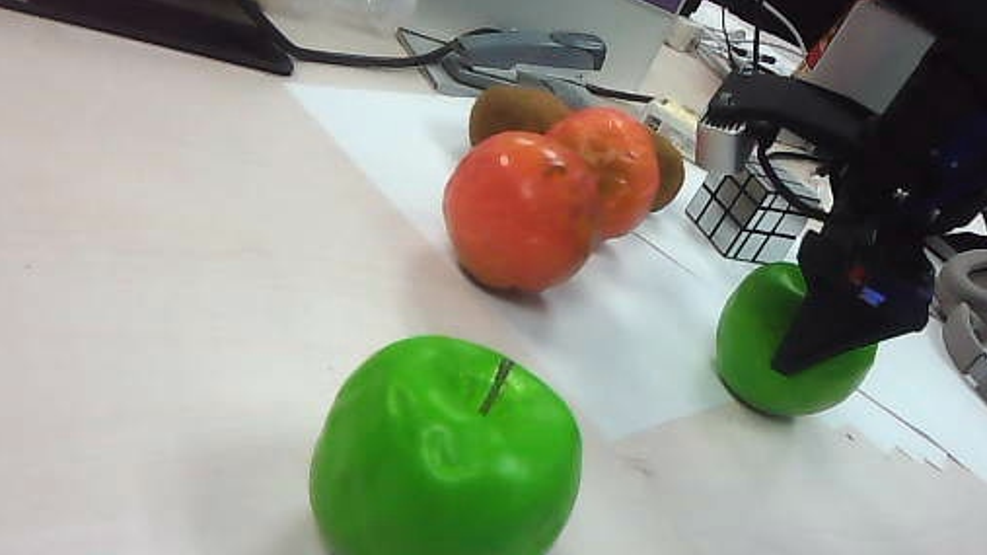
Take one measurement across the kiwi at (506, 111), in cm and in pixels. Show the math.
Actual span ≈ 5.8 cm
Edge pixels: (470, 118), (562, 102)
Apparent span = √((562 - 470)² + (118 - 102)²) = 93 px
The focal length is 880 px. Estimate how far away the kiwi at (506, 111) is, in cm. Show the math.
Distance from the camera = focal length · actual span / apparent span = 880 · 5.8 / 93 = 54.9 cm
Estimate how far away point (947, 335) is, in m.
0.696
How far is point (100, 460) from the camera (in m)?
0.261
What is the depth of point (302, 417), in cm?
31.3
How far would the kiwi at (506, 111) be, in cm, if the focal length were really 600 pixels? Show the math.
Distance from the camera = focal length · actual span / apparent span = 600 · 5.8 / 93 = 37.4 cm
